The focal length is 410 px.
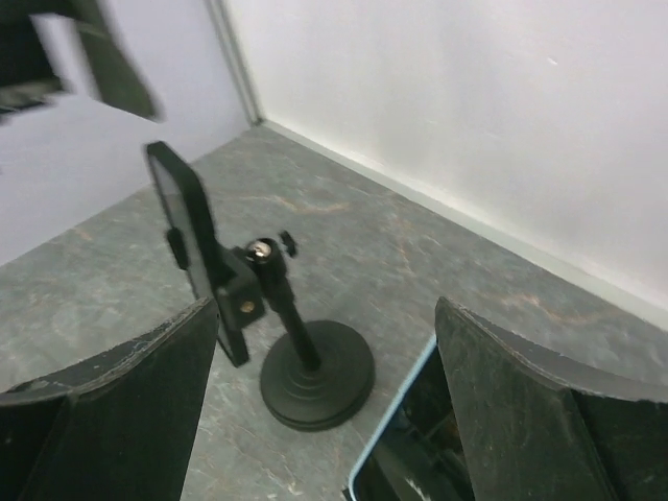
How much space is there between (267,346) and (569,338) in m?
0.296

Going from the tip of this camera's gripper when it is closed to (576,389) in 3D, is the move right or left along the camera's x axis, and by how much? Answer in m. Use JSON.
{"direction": "right", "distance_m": 0.043}

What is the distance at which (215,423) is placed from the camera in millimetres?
385

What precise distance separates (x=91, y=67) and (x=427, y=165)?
0.408 m

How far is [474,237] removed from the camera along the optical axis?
1.600 feet

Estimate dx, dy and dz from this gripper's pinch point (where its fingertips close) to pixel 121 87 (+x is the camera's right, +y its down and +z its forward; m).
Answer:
(-0.125, -0.119, 0.094)

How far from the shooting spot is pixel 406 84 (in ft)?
1.634

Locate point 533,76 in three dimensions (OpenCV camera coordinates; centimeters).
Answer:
(18.4, -15.9, 36.8)

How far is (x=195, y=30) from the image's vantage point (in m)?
0.730

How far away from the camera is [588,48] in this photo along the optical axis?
0.322 metres

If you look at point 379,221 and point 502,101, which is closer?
point 502,101

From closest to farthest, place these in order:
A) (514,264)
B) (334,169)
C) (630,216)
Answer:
(630,216)
(514,264)
(334,169)

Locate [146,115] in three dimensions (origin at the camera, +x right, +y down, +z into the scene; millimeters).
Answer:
(-111, -81, 243)

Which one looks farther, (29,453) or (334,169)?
(334,169)

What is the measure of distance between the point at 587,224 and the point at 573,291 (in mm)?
69

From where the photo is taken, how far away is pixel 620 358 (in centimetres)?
35.3

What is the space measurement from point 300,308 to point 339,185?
9.05 inches

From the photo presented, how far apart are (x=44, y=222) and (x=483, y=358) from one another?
828 mm

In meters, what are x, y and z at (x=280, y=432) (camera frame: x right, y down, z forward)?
(-0.047, 0.164, 0.367)

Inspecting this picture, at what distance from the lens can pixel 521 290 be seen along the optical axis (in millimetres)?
422

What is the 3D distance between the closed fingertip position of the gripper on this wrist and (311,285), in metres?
0.336

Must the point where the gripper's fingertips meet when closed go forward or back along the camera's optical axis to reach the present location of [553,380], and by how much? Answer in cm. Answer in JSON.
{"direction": "back", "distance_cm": 7.3}

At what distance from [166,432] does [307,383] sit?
0.284 metres

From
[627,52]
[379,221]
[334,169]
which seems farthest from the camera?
[334,169]

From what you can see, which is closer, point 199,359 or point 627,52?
point 199,359

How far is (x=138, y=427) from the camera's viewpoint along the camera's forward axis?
88 millimetres

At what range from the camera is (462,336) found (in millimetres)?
119
